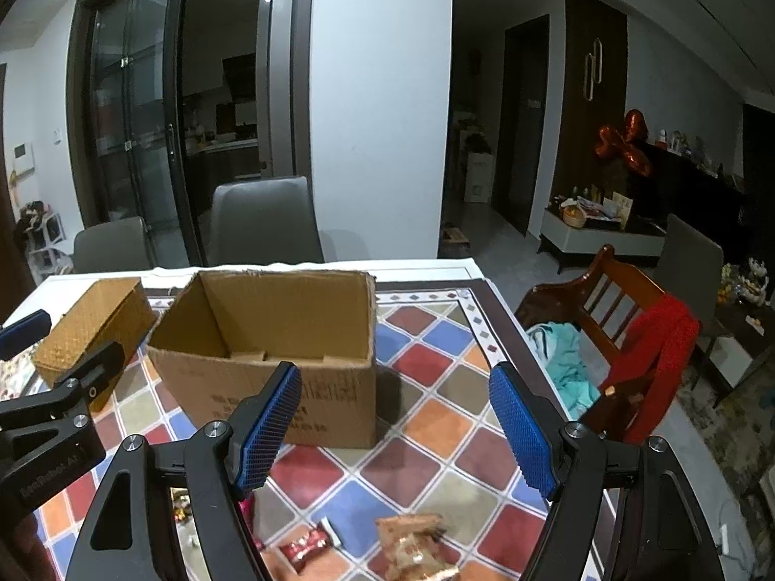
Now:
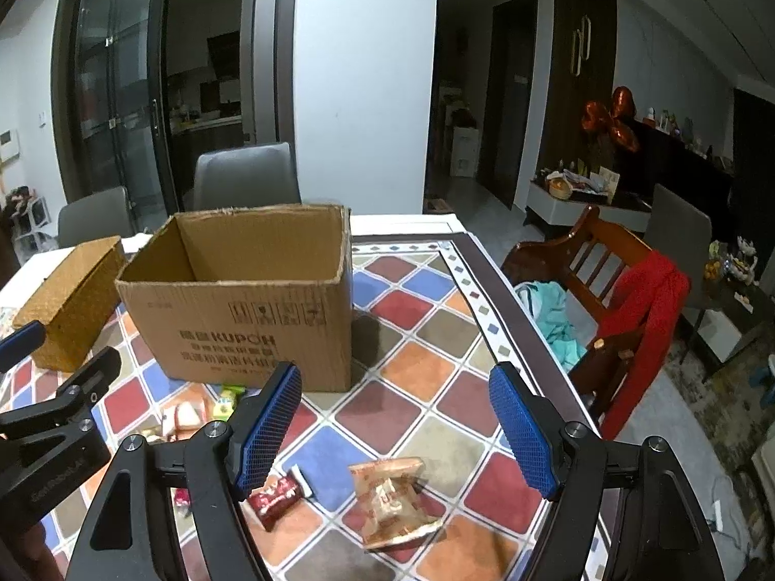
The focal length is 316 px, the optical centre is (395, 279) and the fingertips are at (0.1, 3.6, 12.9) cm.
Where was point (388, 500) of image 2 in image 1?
[411, 551]
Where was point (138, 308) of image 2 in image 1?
[169, 371]
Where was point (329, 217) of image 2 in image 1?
[355, 284]
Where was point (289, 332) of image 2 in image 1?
[320, 403]
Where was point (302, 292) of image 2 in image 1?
[336, 374]
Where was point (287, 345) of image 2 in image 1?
[317, 413]
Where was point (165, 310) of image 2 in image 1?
[197, 378]
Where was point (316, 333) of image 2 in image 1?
[347, 405]
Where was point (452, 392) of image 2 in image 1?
[470, 448]
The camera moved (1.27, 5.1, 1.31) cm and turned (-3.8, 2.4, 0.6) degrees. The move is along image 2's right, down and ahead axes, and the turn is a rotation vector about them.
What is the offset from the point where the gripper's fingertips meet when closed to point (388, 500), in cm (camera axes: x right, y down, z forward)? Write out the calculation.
Match in image 1: (411, 551)
Lens distortion: too large to triangulate
Depth ~ 19.7 cm
Right of the camera ~ -0.5 cm
Down from the camera ~ 16.8 cm
From the fingertips = (right, down, depth) - fingertips = (-0.5, 16.8, 19.7) - (0.1, 3.6, 12.9) = (-0.6, 13.2, 6.8) cm
Between the fingers? no
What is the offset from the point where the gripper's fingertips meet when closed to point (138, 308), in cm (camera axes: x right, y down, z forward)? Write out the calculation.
Match in image 1: (169, 371)
Lens distortion: too large to triangulate
Depth ~ 22.9 cm
Right of the camera ~ -24.7 cm
Down from the camera ~ 2.8 cm
From the fingertips = (right, down, depth) - fingertips = (-24.7, 2.8, 22.9) - (0.1, 3.6, 12.9) = (-24.8, -0.8, 10.0) cm
Between the fingers? no
